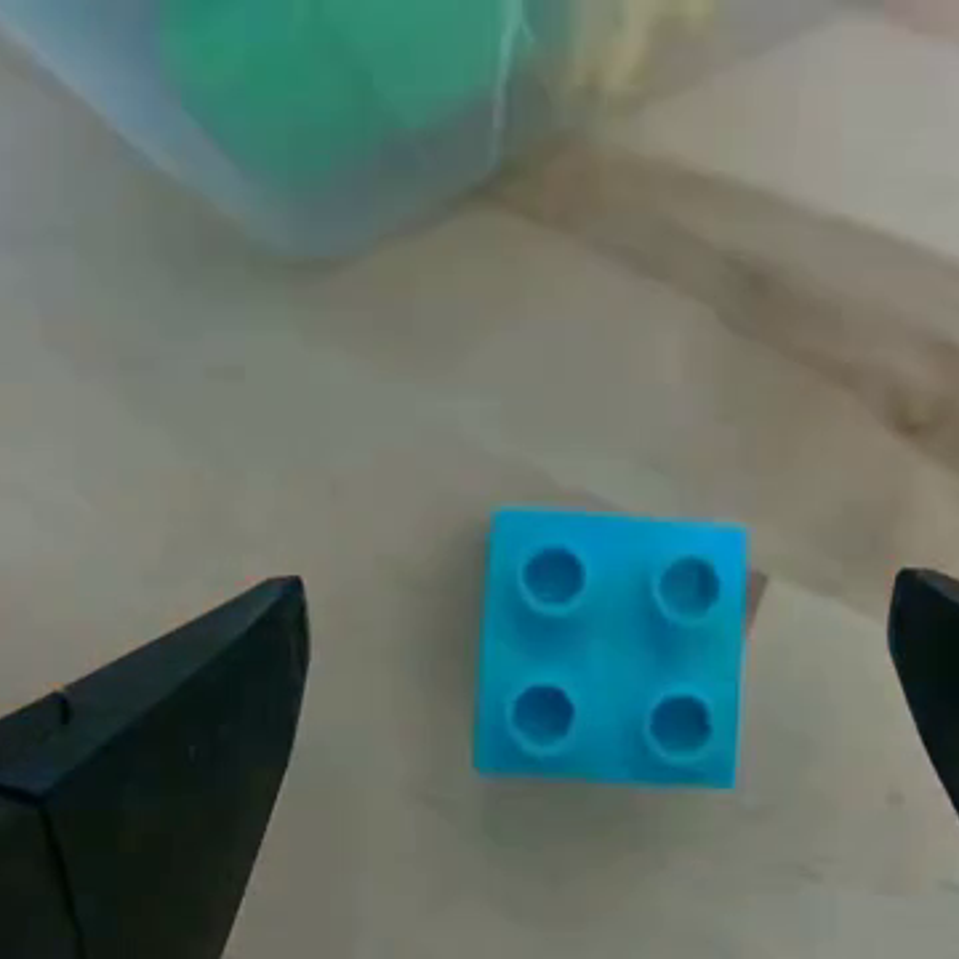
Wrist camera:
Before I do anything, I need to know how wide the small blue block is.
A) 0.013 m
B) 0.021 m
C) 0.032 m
C)
